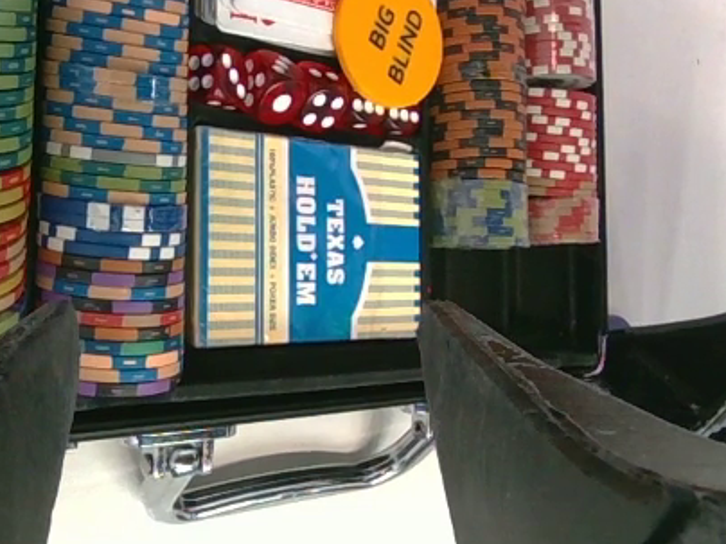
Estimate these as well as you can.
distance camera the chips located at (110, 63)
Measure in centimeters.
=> Close to 18.7 centimeters.
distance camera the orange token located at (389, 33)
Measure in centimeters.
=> Close to 26.4 centimeters.
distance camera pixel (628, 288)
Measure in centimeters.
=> Close to 42.3 centimeters.
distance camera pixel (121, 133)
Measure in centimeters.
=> Close to 18.7 centimeters.
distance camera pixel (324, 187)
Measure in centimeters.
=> Close to 25.2 centimeters.
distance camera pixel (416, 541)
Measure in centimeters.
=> Close to 31.8 centimeters.
